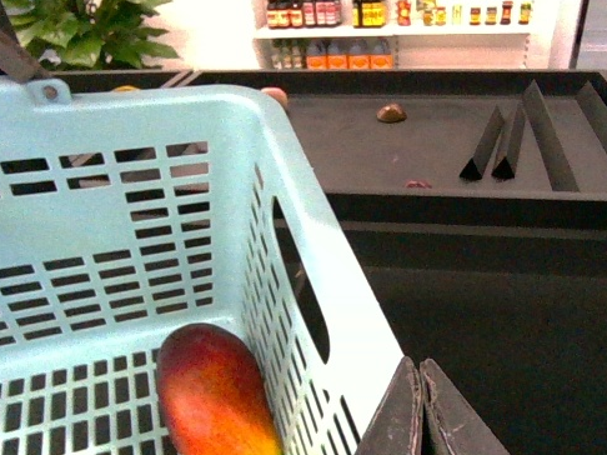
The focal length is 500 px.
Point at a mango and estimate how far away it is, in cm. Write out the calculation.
Position in the image: (210, 386)
Endpoints: (165, 421), (265, 392)
Span in the image = sqrt((265 - 165)^2 + (421 - 392)^2) = 104 px
Actual span: about 6.3 cm
Depth = focal length * actual span / span in the image = 500 * 6.3 / 104 = 30.3 cm
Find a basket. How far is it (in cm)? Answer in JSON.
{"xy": [124, 205], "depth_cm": 32.9}
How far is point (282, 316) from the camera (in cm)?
29.0
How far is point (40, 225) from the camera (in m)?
0.315
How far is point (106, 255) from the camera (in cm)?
35.5
